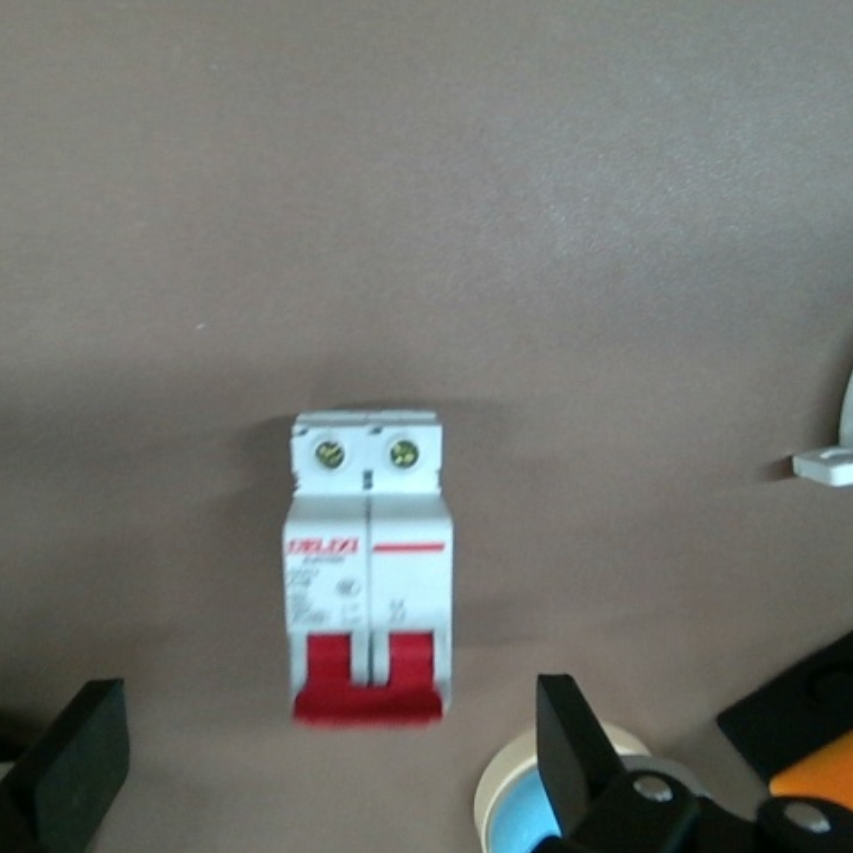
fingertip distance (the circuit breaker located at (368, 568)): 37 mm
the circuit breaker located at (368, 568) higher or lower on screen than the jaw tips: higher
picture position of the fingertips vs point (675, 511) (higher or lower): lower
